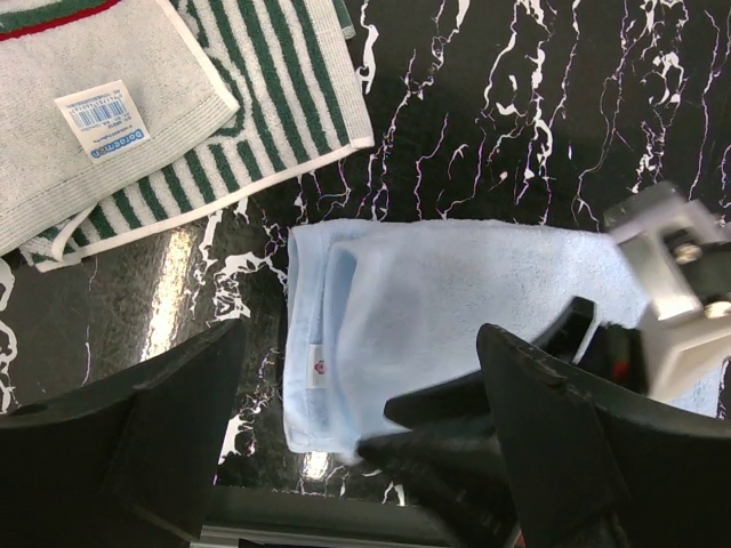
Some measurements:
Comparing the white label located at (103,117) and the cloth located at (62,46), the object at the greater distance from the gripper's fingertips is the cloth.
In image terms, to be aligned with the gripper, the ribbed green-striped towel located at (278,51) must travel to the right.
